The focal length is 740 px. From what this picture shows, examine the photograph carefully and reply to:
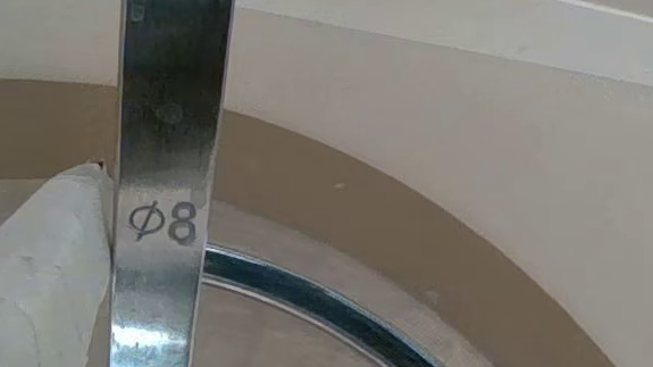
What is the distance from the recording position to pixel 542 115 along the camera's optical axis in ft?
0.792

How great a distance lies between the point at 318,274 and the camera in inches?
7.05

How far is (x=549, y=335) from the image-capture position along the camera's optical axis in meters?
0.195

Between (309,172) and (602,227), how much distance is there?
96mm

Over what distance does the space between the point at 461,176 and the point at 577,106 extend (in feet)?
0.196

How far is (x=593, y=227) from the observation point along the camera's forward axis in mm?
224

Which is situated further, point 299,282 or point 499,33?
point 499,33

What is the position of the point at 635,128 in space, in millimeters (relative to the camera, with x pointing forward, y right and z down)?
(254, 106, -19)

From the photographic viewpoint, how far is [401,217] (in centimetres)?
19.8

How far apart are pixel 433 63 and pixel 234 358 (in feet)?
0.390

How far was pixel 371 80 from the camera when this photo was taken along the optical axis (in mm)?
224

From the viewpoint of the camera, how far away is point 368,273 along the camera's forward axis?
18.4 cm

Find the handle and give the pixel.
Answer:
[170,128]

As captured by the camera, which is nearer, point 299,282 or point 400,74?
point 299,282

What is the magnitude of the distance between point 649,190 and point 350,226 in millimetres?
111

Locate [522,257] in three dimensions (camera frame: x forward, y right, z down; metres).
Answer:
(0.210, 0.056, 0.021)

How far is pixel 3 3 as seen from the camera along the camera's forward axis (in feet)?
0.633
